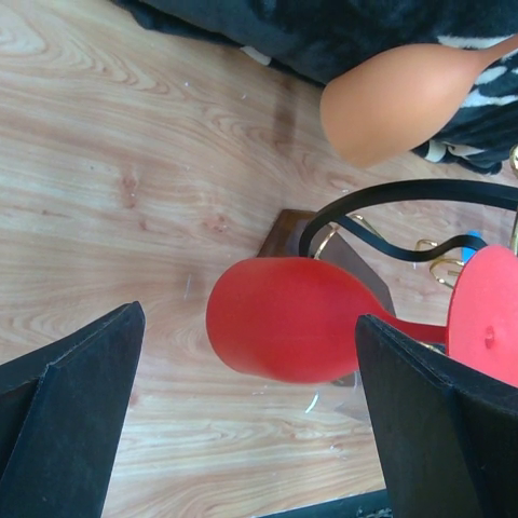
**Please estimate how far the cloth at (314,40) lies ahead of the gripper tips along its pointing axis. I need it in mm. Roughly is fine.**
Estimated 272 mm.

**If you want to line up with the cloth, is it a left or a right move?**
I'd say right.

